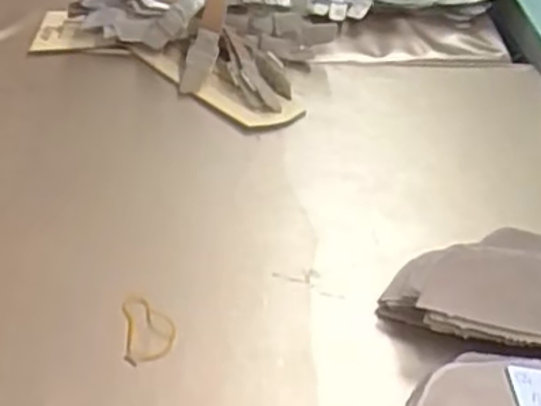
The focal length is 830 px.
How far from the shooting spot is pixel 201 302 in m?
0.556

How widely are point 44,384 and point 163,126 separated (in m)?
0.262

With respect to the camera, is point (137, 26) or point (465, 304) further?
point (137, 26)

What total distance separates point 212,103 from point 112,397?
0.974 ft

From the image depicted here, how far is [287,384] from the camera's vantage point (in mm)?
513

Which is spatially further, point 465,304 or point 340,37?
point 340,37

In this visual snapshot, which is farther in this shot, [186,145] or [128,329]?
[186,145]

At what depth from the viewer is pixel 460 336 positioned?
20.60 inches

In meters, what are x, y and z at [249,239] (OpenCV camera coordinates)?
(-0.015, 0.026, 0.595)

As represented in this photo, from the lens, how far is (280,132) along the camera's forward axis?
0.690 metres

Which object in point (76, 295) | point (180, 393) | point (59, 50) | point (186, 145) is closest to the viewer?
point (180, 393)

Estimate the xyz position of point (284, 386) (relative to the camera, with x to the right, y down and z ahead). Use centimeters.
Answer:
(0.9, 11.3, 51.3)

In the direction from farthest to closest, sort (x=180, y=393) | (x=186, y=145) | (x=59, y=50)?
(x=59, y=50)
(x=186, y=145)
(x=180, y=393)

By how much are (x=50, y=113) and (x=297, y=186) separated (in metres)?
0.219

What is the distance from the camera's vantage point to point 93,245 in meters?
0.591

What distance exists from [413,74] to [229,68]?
0.601 feet

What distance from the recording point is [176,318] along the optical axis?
54.7 centimetres

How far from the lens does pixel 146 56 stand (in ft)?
2.454

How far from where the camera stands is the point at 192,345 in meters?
0.531

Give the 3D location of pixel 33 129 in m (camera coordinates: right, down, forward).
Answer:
(-0.190, -0.059, 0.678)

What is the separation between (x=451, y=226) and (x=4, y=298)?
0.324 m

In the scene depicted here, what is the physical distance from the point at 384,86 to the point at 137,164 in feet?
0.814

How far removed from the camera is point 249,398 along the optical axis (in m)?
0.503
